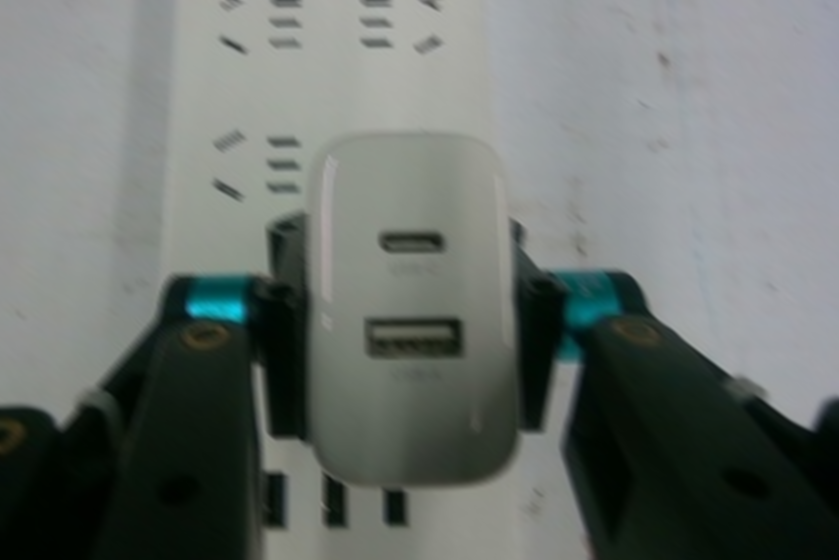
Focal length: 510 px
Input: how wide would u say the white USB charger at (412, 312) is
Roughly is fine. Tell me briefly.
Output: Around 3 cm across.
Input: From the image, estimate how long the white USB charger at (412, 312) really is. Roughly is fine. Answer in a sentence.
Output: It measures roughly 6 cm.
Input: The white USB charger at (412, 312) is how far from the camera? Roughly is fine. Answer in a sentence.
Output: The depth is 8 cm.
